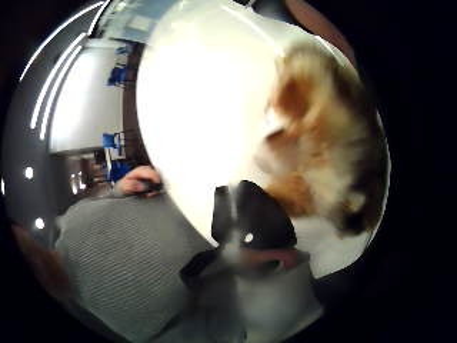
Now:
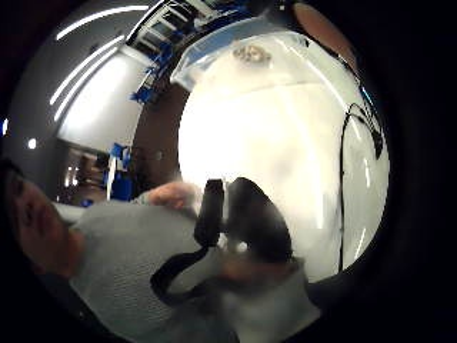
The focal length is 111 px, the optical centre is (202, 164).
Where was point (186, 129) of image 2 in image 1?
[142, 87]
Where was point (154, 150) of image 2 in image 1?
hidden
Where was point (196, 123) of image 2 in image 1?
[150, 75]
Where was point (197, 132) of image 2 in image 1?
[152, 85]
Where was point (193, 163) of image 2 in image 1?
[153, 126]
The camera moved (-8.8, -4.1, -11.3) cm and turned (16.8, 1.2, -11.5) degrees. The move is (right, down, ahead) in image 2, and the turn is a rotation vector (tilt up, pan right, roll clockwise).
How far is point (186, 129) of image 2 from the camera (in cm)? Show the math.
In image 1: (142, 87)
Lens distortion: too large to triangulate
Estimated depth ≈ 45.5 cm
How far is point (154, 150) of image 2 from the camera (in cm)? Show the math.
In image 1: hidden, so can't triangulate
Estimated depth ≈ 243.8 cm
